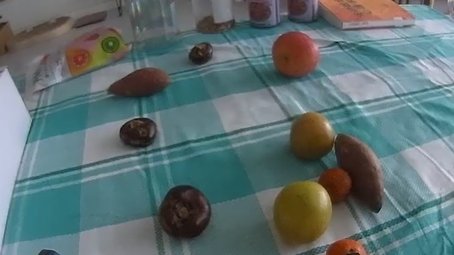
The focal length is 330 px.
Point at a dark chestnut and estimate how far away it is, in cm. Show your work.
Pixel: (185, 210)
Endpoints: (173, 236), (197, 189)
Size in pixels = √((197 - 173)² + (236 - 189)²) = 53 px
Actual size ≈ 4.7 cm
Depth = focal length × actual size / size in pixels = 330 × 4.7 / 53 = 29.3 cm
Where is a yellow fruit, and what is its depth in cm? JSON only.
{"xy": [301, 205], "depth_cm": 24.8}
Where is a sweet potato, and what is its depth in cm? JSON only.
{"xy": [355, 156], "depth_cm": 28.8}
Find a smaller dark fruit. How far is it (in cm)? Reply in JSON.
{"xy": [200, 53], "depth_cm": 51.2}
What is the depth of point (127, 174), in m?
0.360
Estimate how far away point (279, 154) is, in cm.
34.9
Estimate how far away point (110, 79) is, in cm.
53.1
